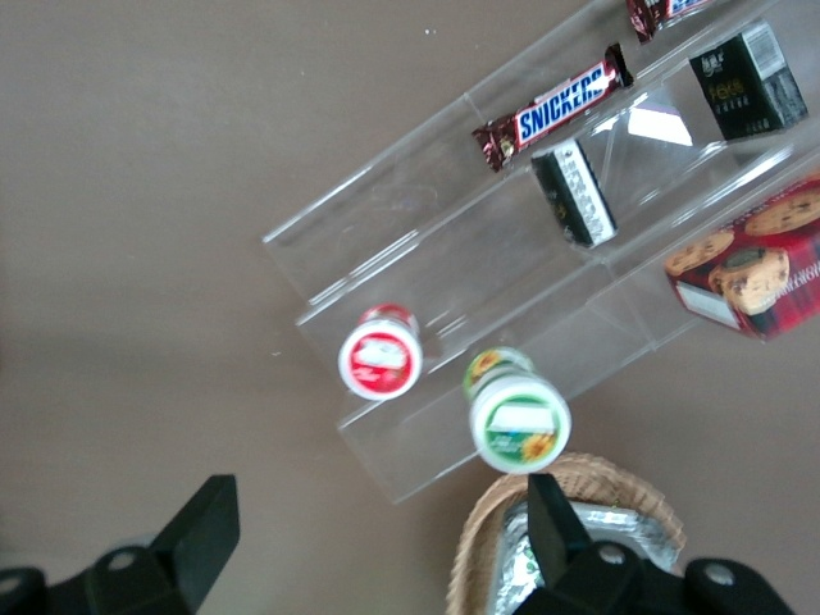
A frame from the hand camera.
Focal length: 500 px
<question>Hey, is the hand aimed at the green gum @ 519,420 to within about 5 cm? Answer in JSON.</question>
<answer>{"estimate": false}</answer>
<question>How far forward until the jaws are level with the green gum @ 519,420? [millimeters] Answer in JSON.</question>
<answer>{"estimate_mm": 123}</answer>
